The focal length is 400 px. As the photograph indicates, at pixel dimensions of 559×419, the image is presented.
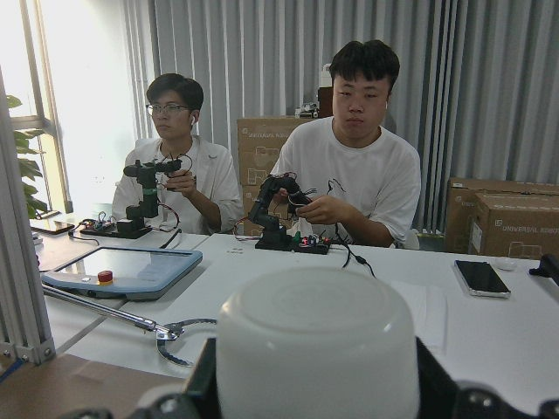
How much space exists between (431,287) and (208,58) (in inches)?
112.37

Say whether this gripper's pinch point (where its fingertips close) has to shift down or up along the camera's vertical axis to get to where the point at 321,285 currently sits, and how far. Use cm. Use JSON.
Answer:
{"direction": "up", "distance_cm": 3.5}

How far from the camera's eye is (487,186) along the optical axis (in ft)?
9.362

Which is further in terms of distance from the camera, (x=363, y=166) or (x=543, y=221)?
(x=543, y=221)

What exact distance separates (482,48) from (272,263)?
2669 millimetres

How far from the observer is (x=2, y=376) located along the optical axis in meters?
0.488

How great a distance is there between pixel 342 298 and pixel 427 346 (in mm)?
623

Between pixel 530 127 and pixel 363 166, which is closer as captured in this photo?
pixel 363 166

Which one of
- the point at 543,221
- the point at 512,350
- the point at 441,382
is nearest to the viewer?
the point at 441,382

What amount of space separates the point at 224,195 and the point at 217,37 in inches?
81.09

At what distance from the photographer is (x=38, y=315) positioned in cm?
50.6

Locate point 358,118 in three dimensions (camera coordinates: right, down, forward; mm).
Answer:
(230, -276, 1255)

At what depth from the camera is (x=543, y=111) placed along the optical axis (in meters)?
2.871

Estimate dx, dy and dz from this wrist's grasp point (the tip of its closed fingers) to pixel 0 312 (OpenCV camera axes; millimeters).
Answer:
(-366, 72, 343)

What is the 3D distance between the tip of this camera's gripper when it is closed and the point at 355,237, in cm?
120.8

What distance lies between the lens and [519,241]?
7.651 feet

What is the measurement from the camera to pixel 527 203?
7.914ft

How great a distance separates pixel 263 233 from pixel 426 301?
46.4 centimetres

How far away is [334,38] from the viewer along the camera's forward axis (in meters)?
3.022

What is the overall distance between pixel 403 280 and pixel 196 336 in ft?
1.529

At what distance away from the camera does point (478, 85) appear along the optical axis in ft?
9.596

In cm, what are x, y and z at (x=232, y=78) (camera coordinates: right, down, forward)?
(-40.9, -101.8, 320.7)

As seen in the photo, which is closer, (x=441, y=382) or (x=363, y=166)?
(x=441, y=382)

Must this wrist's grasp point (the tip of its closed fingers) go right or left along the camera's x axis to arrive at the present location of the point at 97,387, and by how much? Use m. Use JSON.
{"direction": "left", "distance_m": 0.232}

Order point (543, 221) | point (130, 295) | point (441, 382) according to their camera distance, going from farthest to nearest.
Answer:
point (543, 221) > point (130, 295) > point (441, 382)

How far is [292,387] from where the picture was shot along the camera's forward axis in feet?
0.324

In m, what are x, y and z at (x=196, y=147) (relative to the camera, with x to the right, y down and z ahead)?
(-0.340, -0.231, 1.556)
